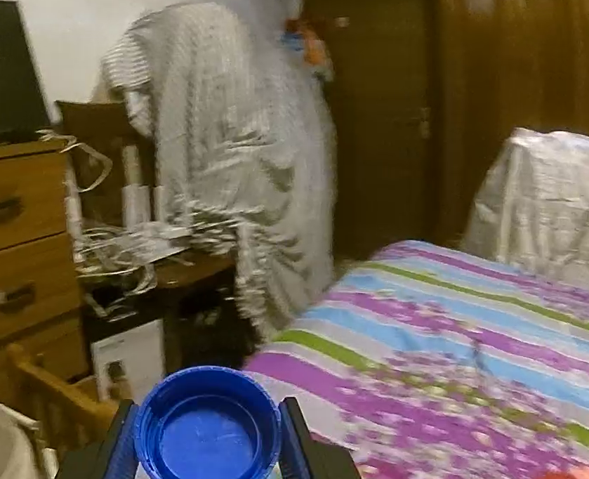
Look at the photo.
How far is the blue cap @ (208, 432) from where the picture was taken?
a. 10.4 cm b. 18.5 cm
a

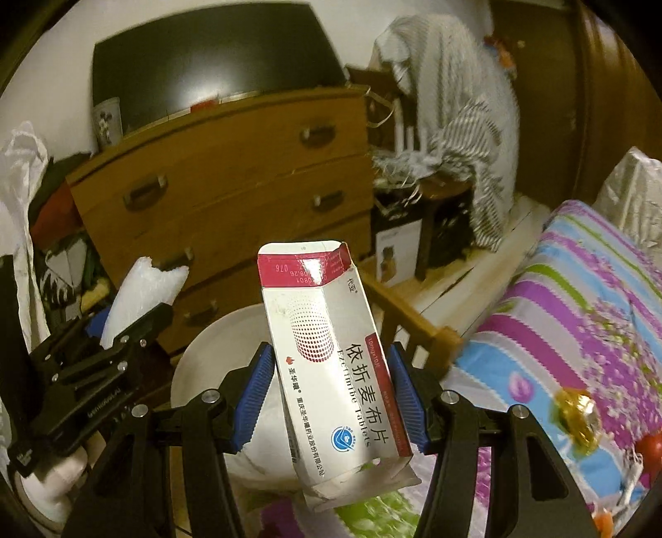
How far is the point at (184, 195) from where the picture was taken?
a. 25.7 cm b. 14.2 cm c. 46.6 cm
c

